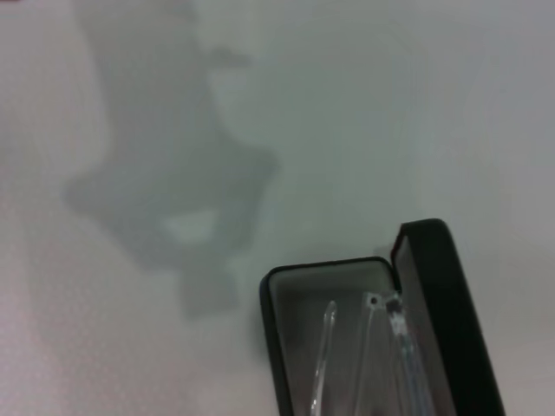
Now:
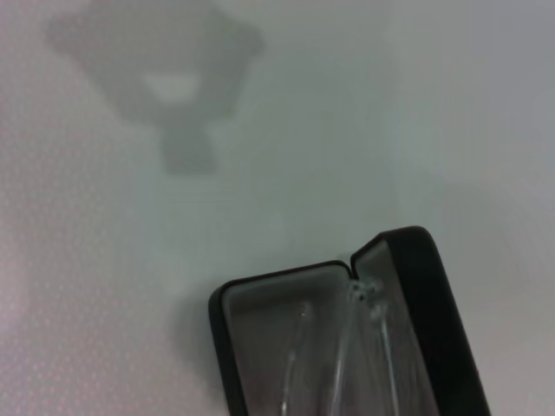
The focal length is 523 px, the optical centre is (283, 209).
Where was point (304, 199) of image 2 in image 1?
[304, 210]
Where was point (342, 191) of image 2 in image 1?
[340, 197]
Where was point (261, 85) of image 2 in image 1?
[254, 108]
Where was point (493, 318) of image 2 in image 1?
[507, 304]
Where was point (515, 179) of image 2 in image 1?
[521, 165]
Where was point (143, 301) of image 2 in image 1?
[158, 319]
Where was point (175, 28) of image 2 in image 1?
[169, 67]
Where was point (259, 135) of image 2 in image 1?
[256, 155]
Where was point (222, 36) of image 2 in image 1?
[213, 68]
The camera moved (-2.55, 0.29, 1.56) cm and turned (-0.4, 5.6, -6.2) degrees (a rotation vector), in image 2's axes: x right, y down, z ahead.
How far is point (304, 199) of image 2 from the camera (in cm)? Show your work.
Same point in image 1: (304, 210)
Lens distortion: small
Corrected for the turn = (304, 210) rotated by (0.4, -5.6, 6.2) degrees = (253, 206)
Disparity in x = 253 - 304 = -51 px
Pixels from centre = 253 - 283 = -30 px
Depth = (focal length · move right - pixels from centre · move ahead) / disparity = (523 · (-2.55) - (-30) · 1.56) / (-51) = (-1333.65 - (-46.8)) / (-51) = -1286.85 / (-51) = 25.2 cm
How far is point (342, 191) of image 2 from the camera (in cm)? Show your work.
Same point in image 1: (340, 197)
Lens distortion: small
Corrected for the turn = (340, 197) rotated by (0.4, -5.6, 6.2) degrees = (290, 197)
Disparity in x = 290 - 342 = -52 px
Pixels from centre = 290 - 283 = 7 px
Depth = (focal length · move right - pixels from centre · move ahead) / disparity = (523 · (-2.55) - 7 · 1.56) / (-52) = (-1333.65 - 10.92) / (-52) = -1344.57 / (-52) = 25.9 cm
